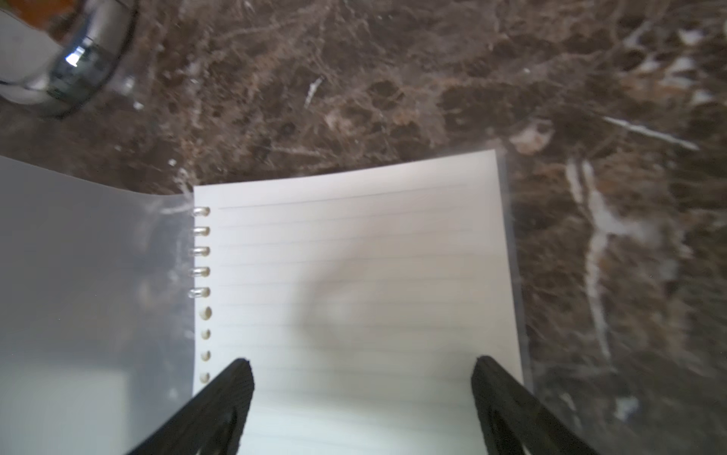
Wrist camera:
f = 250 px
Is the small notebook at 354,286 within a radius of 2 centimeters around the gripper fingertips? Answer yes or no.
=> no
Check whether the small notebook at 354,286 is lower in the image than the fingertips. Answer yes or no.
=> no
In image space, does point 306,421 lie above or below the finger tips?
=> below
